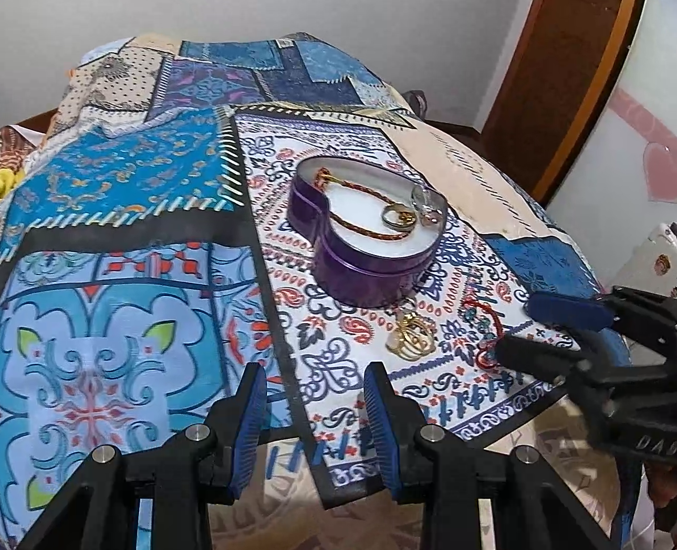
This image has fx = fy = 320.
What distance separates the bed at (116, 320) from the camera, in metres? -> 0.127
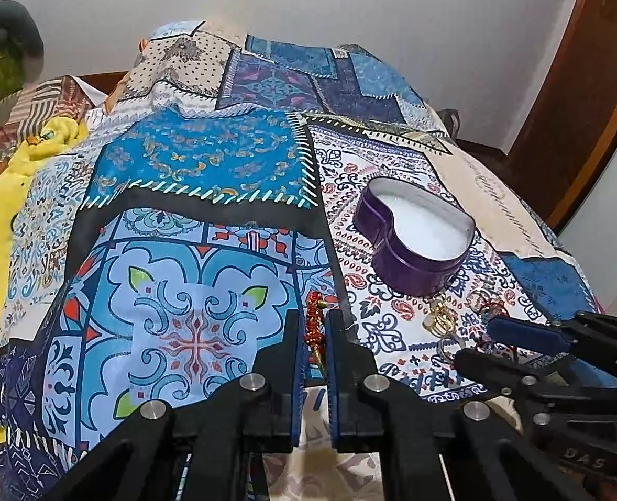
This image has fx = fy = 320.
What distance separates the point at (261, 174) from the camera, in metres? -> 0.290
